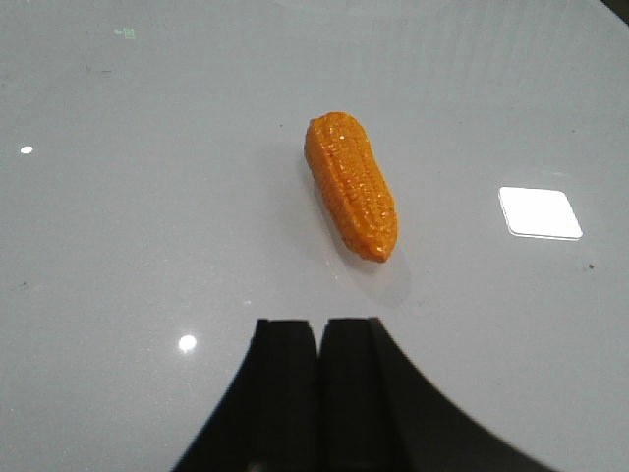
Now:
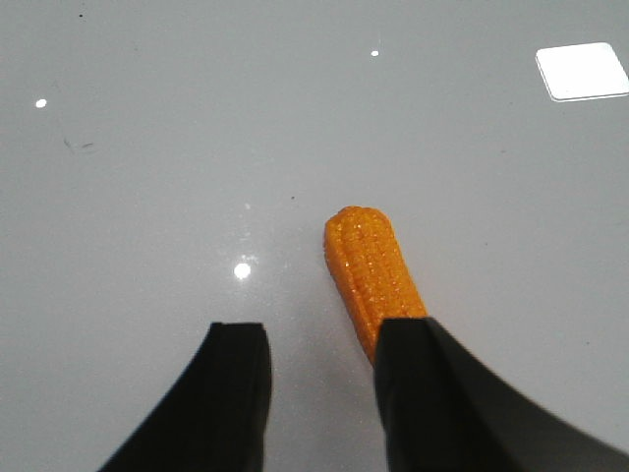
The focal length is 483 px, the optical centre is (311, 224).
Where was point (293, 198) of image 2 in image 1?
[281, 126]
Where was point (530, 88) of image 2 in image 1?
[488, 92]
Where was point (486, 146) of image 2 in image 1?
[449, 118]
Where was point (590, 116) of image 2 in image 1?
[534, 113]
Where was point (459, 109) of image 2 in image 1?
[430, 95]
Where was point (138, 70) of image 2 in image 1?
[162, 34]
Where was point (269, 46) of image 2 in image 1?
[279, 38]
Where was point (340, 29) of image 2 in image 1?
[340, 38]
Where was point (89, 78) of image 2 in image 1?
[118, 32]
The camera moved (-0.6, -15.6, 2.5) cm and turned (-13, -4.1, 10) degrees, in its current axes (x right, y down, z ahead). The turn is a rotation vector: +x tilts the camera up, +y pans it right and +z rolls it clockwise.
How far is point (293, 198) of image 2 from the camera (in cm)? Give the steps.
Match in image 1: (281, 126)
Lens distortion: small
Without the rotation = (281, 126) rotated by (13, 4.1, -10) degrees = (287, 10)
Shift in y = 10 - 198 = -188 px
Pixels from centre = 10 - 224 = -214 px
Depth = (focal length · move down - pixels from centre · move ahead) / shift = (483 · (-15.6) - (-214) · 2.5) / (-188) = (-7534.8 - (-535)) / (-188) = -6999.8 / (-188) = 37.2 cm
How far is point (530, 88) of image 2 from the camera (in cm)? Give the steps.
Match in image 1: (488, 92)
Lens distortion: small
Without the rotation = (488, 92) rotated by (13, 4.1, -10) degrees = (510, -79)
Shift in y = -79 - 88 = -167 px
Pixels from centre = -79 - 224 = -303 px
Depth = (focal length · move down - pixels from centre · move ahead) / shift = (483 · (-15.6) - (-303) · 2.5) / (-167) = (-7534.8 - (-757.5)) / (-167) = -6777.3 / (-167) = 40.6 cm
